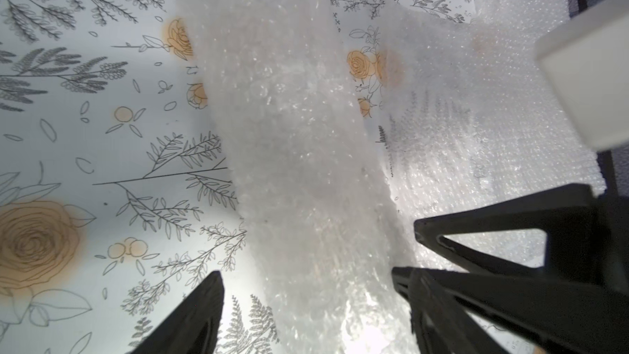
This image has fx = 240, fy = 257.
What's the fingertip-to-target distance if the target is the bubble wrap at pixel (x=484, y=144) in m? Roughly is fine.
=> 0.30
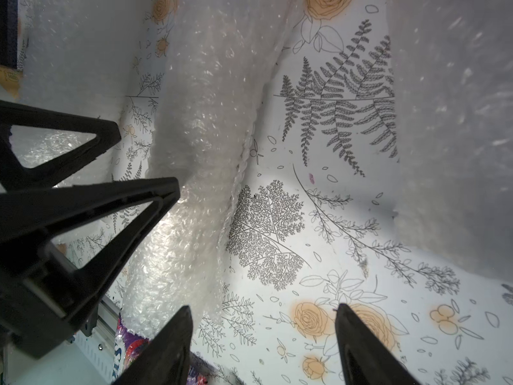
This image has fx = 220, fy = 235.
What's the fingertip-to-target distance if the target is the bubble wrap at pixel (x=227, y=40) in m? Roughly is fine.
=> 0.16
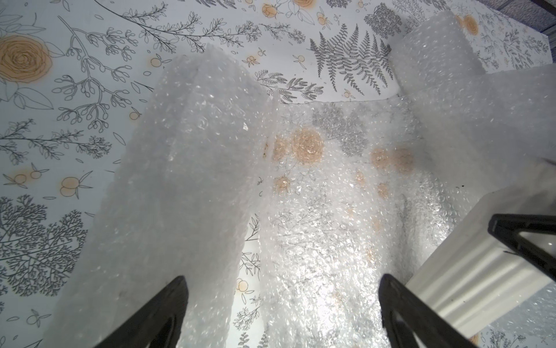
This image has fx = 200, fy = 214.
What's the fingertip-to-target distance if the target is the bubble wrap at pixel (x=172, y=216) in m? Roughly is fine.
=> 0.07
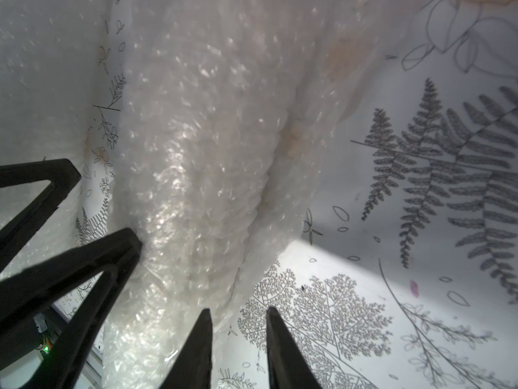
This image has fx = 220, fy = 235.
What's the fingertip-to-target distance if the target is the bubble wrap at pixel (x=10, y=54) in m? Roughly is fine.
=> 0.19
